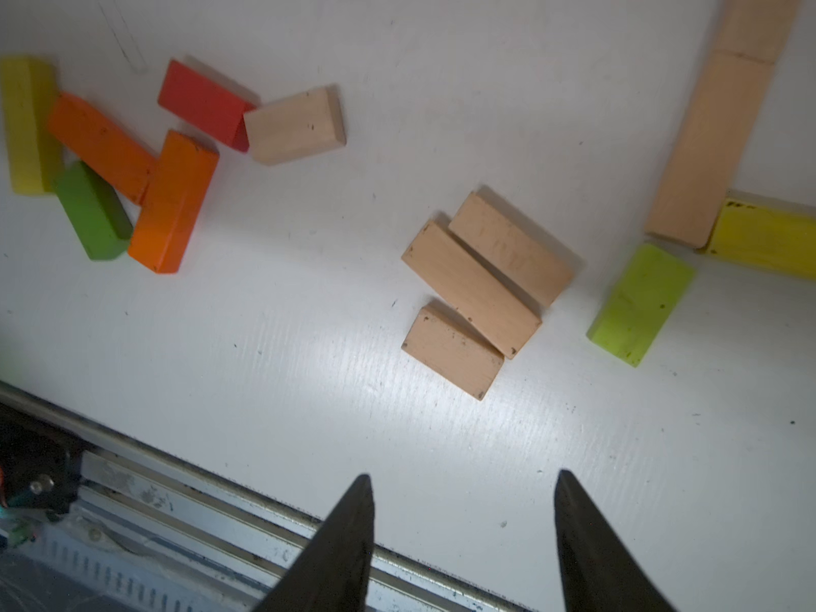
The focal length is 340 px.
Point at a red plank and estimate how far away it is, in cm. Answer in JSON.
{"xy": [204, 103], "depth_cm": 22.4}
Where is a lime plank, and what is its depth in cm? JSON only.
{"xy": [641, 304], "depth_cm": 19.4}
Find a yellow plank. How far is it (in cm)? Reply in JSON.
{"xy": [809, 250], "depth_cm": 18.0}
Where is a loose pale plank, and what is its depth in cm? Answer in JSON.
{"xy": [298, 125], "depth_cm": 22.1}
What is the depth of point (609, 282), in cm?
21.7
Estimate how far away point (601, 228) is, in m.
0.214
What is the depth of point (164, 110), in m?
0.248
